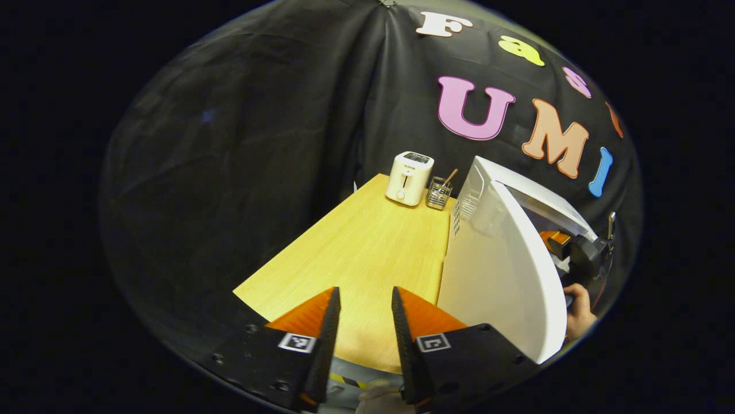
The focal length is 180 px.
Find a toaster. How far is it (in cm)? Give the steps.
Position in the image: (409, 177)
Edges: (390, 172), (426, 183)
Size in pixels = √((426 - 390)² + (183 - 172)²) = 38 px
Actual size ≈ 12.4 cm
Distance from the camera = focal length × actual size / size in pixels = 180 × 12.4 / 38 = 58.7 cm
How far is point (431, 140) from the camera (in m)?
0.708
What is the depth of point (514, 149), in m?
0.517
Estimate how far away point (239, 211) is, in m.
0.369
